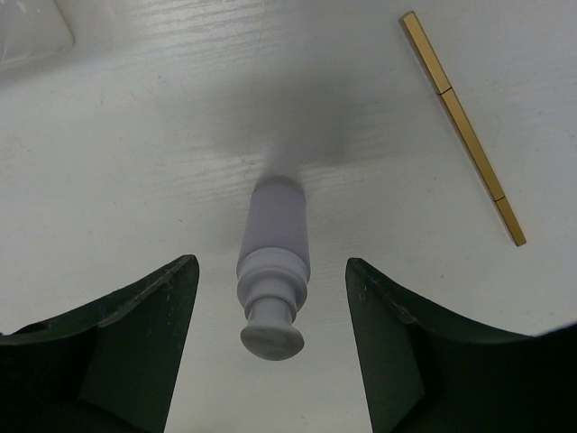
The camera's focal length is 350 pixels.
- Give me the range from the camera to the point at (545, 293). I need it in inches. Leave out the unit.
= 9.4
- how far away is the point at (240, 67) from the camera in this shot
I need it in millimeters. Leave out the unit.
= 168
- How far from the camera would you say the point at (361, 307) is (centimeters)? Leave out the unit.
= 12.3
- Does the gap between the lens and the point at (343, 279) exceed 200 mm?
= yes
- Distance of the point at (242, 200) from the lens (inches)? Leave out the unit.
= 8.1
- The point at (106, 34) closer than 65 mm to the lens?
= no
